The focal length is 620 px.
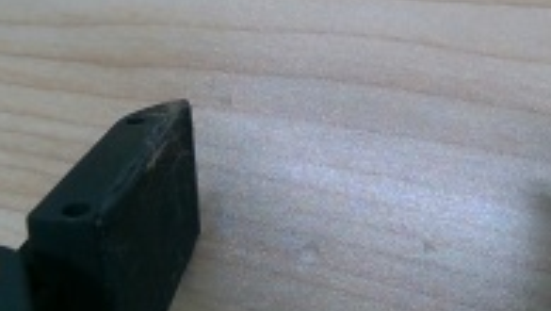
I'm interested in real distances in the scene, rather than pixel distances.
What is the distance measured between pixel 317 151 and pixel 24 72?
60 millimetres

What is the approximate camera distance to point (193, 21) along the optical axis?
0.416ft

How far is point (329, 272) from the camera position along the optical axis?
0.10m

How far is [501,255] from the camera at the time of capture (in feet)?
0.33

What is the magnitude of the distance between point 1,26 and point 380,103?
3.11 inches

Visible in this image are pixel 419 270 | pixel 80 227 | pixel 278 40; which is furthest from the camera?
pixel 278 40

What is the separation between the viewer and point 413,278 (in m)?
0.10

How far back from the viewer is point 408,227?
0.10 m

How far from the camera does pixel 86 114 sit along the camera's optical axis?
0.392ft

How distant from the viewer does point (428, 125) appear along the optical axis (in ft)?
0.37

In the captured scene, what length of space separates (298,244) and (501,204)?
3.6 cm

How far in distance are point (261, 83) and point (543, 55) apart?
56 mm

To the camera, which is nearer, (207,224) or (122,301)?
(122,301)

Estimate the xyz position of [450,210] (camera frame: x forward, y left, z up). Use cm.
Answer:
(10.5, -3.1, -1.0)

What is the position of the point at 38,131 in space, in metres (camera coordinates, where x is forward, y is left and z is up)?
(0.119, 0.044, 0.005)

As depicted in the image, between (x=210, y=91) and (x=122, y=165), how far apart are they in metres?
0.05

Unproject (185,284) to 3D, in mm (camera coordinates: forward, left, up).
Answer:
(104, 14, -21)

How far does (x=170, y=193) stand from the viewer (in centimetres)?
8.4

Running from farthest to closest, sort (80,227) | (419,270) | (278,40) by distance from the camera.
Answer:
(278,40), (419,270), (80,227)

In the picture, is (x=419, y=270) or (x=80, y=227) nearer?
(x=80, y=227)

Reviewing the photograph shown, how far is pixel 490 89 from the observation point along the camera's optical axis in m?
0.12

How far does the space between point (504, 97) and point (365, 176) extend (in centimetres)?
3.2

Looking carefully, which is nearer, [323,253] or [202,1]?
[323,253]
